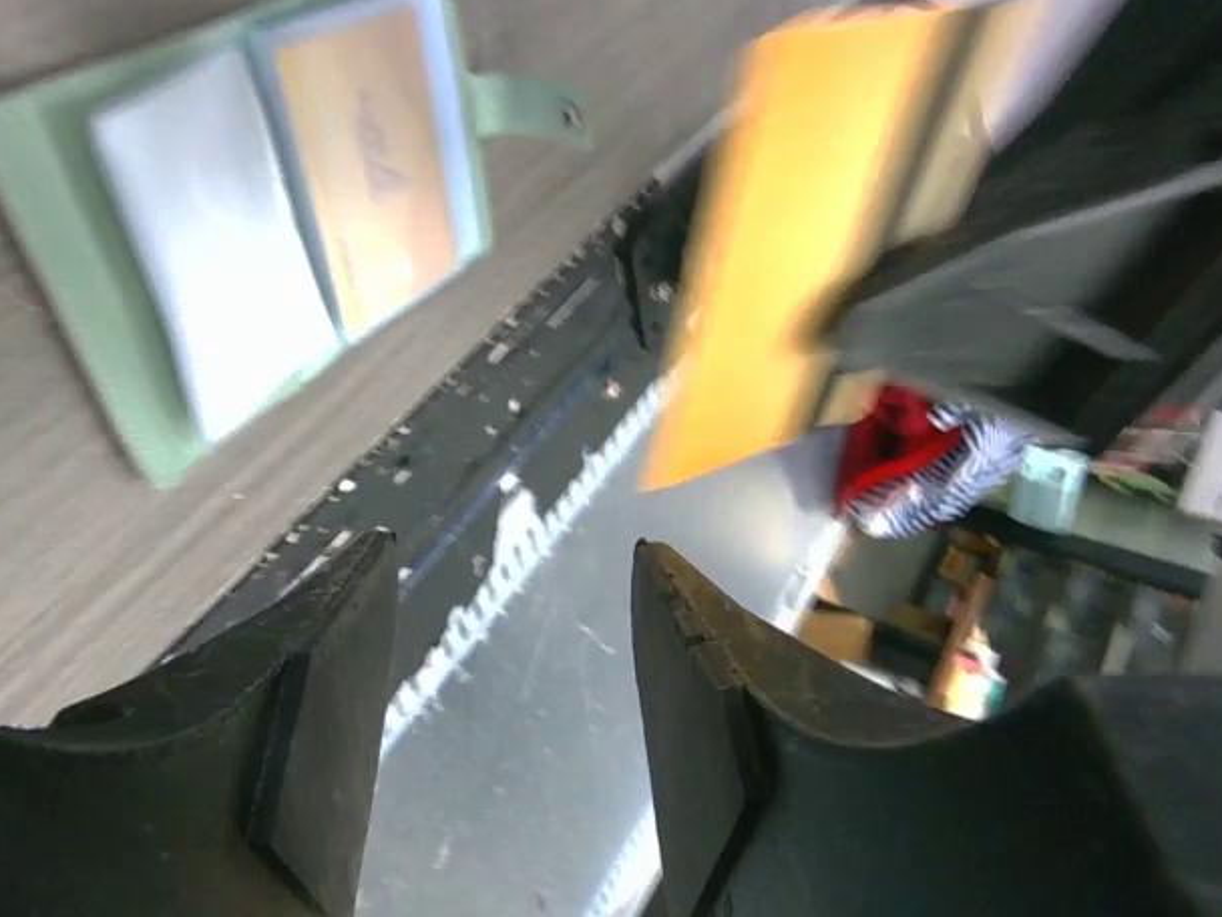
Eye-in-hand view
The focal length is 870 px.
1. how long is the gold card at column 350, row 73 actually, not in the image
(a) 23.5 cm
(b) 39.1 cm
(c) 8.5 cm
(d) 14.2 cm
c
